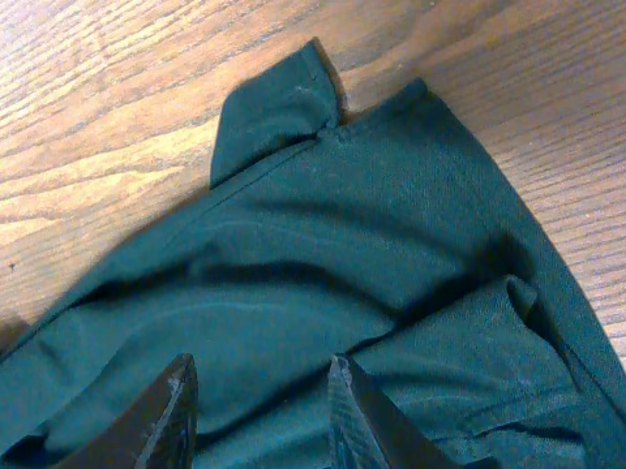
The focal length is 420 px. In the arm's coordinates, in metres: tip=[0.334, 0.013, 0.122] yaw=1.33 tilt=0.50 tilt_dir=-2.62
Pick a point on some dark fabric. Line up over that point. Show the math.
Dark fabric: pixel (359, 248)
Spot straight below the gripper: (355, 284)
Offset right in the image ≈ 0.001 m
Offset up in the image ≈ 0.018 m
Image right, in the arm's axes = (cos(yaw), sin(yaw)) = (cos(1.33), sin(1.33)) = (0.238, 0.971)
Image up, in the arm's axes = (-sin(yaw), cos(yaw)) = (-0.971, 0.238)
Move = offset right × image right + offset up × image up = 0.001 × (0.238, 0.971) + 0.018 × (-0.971, 0.238) = (-0.017, 0.005) m
New position = tip + move = (0.334, 0.013) + (-0.017, 0.005) = (0.317, 0.018) m
Length of the move = √((-0.017)² + 0.005²) = 0.018 m
Lined up already (within 0.02 m)? 0.018 < 0.02, so yes
